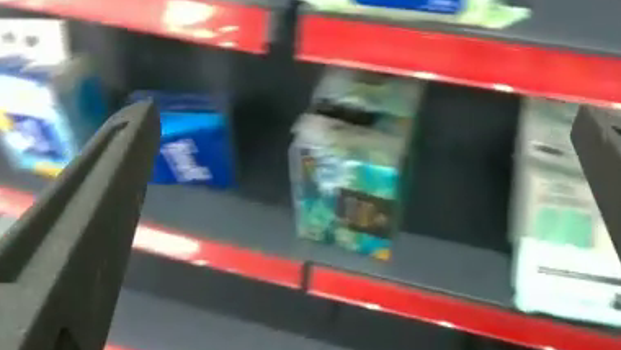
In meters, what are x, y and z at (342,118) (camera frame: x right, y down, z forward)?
(0.041, -0.073, 0.690)

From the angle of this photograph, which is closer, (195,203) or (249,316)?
(195,203)

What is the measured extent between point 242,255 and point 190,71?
1.240 feet

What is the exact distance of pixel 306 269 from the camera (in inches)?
30.91

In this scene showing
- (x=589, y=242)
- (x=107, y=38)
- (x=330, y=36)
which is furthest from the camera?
(x=107, y=38)

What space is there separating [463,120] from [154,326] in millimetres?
761

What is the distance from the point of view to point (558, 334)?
69.3cm

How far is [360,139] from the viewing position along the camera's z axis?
0.66 m

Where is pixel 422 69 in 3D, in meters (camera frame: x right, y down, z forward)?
(0.099, -0.094, 0.469)

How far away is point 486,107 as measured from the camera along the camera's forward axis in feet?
2.84

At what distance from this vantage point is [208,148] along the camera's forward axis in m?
0.85

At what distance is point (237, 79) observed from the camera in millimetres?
973

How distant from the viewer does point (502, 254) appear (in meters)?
0.78

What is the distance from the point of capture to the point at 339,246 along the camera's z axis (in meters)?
0.80

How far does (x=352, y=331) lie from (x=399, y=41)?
30.79 inches

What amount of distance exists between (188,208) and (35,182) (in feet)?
1.02

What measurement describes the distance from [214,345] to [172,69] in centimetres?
56.0

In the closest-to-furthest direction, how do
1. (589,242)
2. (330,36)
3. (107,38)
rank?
(330,36) < (589,242) < (107,38)

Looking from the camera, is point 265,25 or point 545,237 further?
point 545,237

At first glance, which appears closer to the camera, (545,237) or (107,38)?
(545,237)

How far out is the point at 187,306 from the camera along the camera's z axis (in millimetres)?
1183

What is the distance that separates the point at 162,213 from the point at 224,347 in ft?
1.24

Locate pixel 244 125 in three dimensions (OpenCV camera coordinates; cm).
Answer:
(-12.3, -9.5, 100.8)
